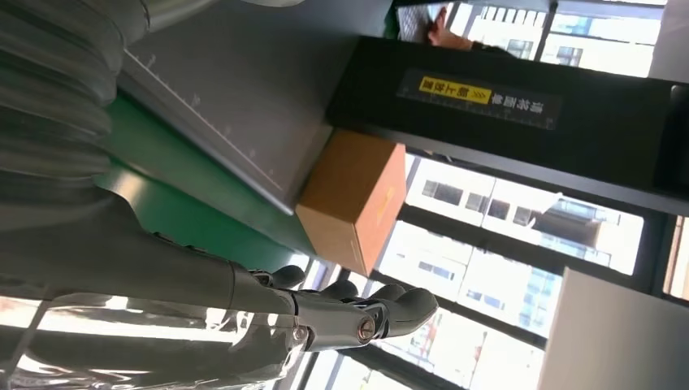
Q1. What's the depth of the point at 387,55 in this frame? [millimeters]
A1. 518 mm

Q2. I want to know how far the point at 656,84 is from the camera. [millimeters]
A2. 406 mm

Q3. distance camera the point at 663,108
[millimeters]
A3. 397 mm

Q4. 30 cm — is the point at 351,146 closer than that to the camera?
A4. No

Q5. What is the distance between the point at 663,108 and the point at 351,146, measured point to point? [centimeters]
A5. 39.4 cm

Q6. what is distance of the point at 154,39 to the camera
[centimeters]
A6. 25.7 cm

